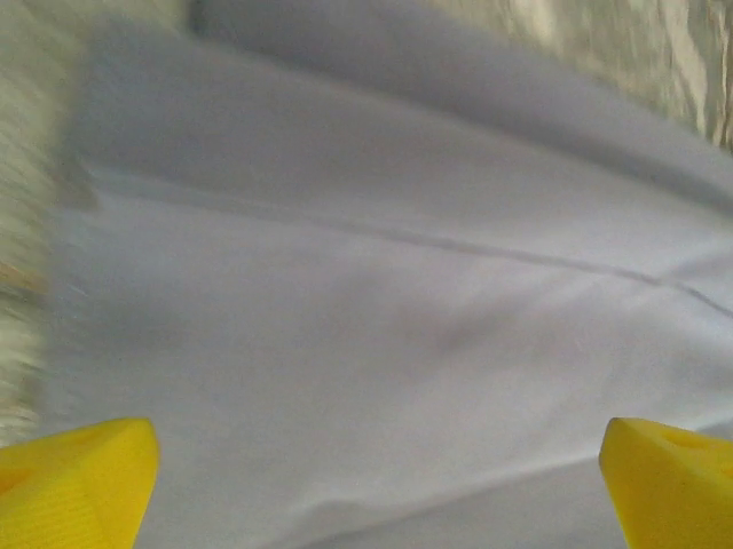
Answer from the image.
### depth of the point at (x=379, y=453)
roughly 6.3 inches

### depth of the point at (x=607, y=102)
roughly 6.2 inches

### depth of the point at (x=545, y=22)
roughly 5.6 inches

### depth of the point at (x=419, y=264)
roughly 5.8 inches

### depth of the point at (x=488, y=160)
roughly 5.8 inches

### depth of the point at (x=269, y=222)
roughly 5.0 inches

